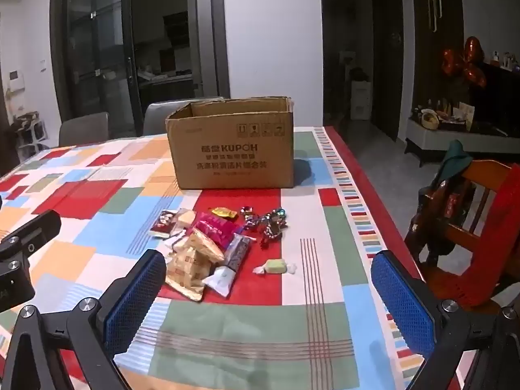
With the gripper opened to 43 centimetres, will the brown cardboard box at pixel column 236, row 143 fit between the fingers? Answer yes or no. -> yes
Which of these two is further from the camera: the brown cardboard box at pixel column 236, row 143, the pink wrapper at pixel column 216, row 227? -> brown cardboard box
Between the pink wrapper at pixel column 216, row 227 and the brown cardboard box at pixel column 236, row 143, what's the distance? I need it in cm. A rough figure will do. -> 16
